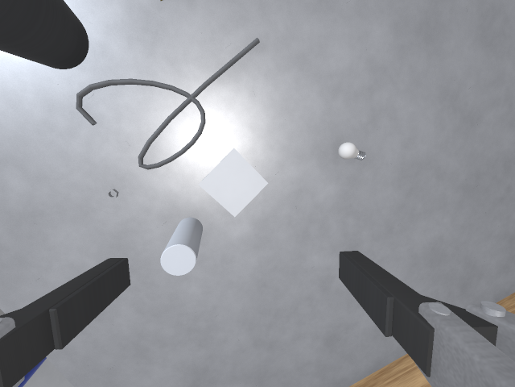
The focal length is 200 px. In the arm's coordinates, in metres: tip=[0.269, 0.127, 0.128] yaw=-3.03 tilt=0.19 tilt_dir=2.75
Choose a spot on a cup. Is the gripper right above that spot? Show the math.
Cup: pixel (43, 33)
Going straight down, the gripper lands at: (224, 196)
Gap right in the picture ≈ -0.129 m
Gap up in the picture ≈ 0.147 m
Picture right, in the arm's axes = (cos(yaw), sin(yaw)) = (cos(-3.03), sin(-3.03)) = (-0.994, -0.111)
Picture up, in the arm's axes = (-sin(yaw), cos(yaw)) = (0.111, -0.994)
Move = gap right · picture right + gap up · picture up = -0.129 · (-0.994, -0.111) + 0.147 · (0.111, -0.994) = (0.145, -0.132) m
New position = tip + move = (0.269, 0.127) + (0.145, -0.132) = (0.414, -0.005) m
Distance to move = √(0.145² + (-0.132)²) = 0.196 m
Lined up (within 0.02 m)? 0.196 ≥ 0.02, so no
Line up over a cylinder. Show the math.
Cylinder: pixel (182, 247)
Going straight down, the gripper lands at: (224, 196)
Gap right in the picture ≈ -0.041 m
Gap up in the picture ≈ -0.029 m
Picture right, in the arm's axes = (cos(yaw), sin(yaw)) = (cos(-3.03), sin(-3.03)) = (-0.994, -0.111)
Picture up, in the arm's axes = (-sin(yaw), cos(yaw)) = (0.111, -0.994)
Move = gap right · picture right + gap up · picture up = -0.041 · (-0.994, -0.111) + (-0.029) · (0.111, -0.994) = (0.038, 0.033) m
New position = tip + move = (0.269, 0.127) + (0.038, 0.033) = (0.307, 0.160) m
Distance to move = √(0.038² + 0.033²) = 0.050 m
Lined up already (within 0.02 m)? 0.050 ≥ 0.02, so no
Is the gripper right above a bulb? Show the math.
Bulb: pixel (350, 152)
Going straight down, the gripper lands at: (224, 196)
Gap right in the picture ≈ 0.163 m
Gap up in the picture ≈ 0.054 m
Picture right, in the arm's axes = (cos(yaw), sin(yaw)) = (cos(-3.03), sin(-3.03)) = (-0.994, -0.111)
Picture up, in the arm's axes = (-sin(yaw), cos(yaw)) = (0.111, -0.994)
Move = gap right · picture right + gap up · picture up = 0.163 · (-0.994, -0.111) + 0.054 · (0.111, -0.994) = (-0.156, -0.072) m
New position = tip + move = (0.269, 0.127) + (-0.156, -0.072) = (0.113, 0.055) m
Distance to move = √((-0.156)² + (-0.072)²) = 0.172 m
Lined up (within 0.02 m)? 0.172 ≥ 0.02, so no
